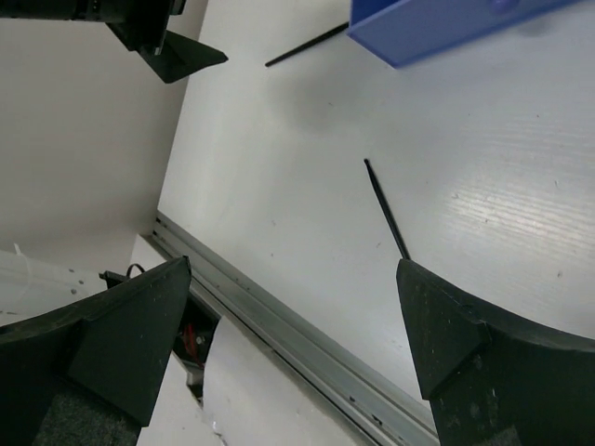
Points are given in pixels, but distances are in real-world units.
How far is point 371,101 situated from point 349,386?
0.950ft

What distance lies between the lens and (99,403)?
3.41 inches

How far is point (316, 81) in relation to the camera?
44.2cm

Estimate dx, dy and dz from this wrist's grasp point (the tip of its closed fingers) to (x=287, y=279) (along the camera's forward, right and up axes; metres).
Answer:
(0.284, -0.016, -0.051)

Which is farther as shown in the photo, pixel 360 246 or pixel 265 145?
pixel 265 145

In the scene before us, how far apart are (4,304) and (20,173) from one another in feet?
1.18

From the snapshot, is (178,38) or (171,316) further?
(178,38)

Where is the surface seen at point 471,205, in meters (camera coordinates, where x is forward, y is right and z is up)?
(0.285, 0.130, 0.011)

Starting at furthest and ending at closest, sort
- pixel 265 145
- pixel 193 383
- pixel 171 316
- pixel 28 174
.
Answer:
pixel 28 174 > pixel 193 383 > pixel 265 145 > pixel 171 316

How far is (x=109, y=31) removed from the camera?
67.7 cm

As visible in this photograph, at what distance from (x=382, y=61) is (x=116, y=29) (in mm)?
261

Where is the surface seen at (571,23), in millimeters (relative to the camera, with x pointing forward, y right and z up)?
(252, 185, 137)

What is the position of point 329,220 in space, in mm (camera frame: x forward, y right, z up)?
(396, 26, 0)

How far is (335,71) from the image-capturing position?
421 mm

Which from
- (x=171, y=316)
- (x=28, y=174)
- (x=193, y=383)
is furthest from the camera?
(x=28, y=174)

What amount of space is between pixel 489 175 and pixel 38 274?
0.49 metres

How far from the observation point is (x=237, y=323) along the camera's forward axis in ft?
1.66

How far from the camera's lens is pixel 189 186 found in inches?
26.02

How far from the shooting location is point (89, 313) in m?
0.09

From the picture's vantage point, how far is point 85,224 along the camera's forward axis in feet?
2.42

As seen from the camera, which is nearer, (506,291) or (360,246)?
(506,291)

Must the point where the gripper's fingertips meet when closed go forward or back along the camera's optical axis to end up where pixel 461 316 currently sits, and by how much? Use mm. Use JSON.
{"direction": "back", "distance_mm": 61}

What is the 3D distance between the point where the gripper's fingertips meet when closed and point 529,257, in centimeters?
19.1

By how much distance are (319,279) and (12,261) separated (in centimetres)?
34.9

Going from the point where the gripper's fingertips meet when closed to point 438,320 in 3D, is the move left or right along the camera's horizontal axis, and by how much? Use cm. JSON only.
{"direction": "right", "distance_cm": 4.4}

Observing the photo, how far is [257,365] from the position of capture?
441mm

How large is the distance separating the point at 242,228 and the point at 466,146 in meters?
0.32
